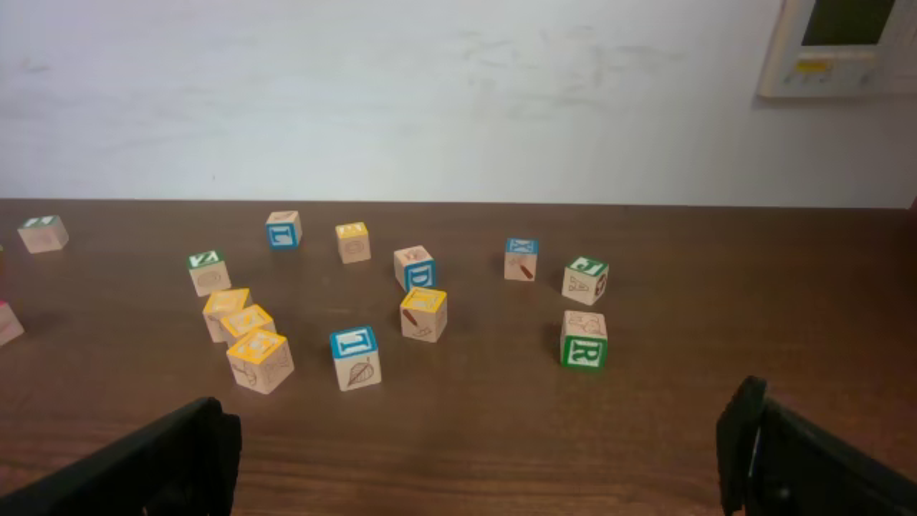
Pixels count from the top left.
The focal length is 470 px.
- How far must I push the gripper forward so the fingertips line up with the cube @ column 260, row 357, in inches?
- 7.5in
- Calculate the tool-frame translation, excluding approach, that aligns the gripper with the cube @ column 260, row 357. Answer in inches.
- left 5.4in, down 5.0in
